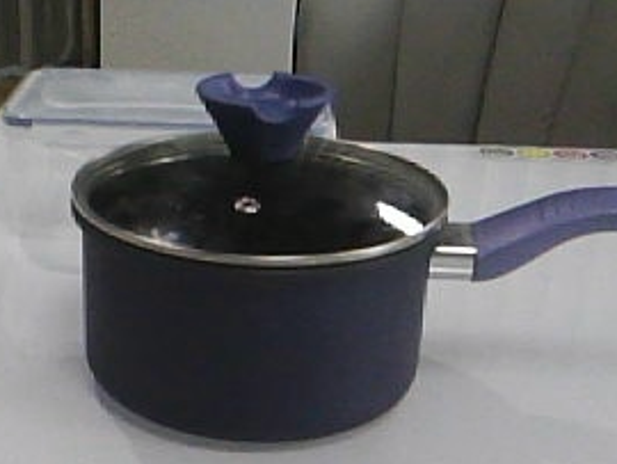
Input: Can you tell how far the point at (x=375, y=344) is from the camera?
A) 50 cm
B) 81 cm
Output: A)
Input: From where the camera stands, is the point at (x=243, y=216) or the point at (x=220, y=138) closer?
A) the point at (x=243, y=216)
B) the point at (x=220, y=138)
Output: A)
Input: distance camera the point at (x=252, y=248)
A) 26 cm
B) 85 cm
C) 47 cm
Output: C)
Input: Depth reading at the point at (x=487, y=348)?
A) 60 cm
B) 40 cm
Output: A)
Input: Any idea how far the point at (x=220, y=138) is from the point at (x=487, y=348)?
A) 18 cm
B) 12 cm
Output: A)
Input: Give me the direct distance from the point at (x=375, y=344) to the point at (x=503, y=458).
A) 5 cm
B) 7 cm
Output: B)
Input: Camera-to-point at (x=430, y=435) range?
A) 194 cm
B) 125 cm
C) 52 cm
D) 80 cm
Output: C)
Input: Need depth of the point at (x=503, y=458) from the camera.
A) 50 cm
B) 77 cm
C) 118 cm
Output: A)
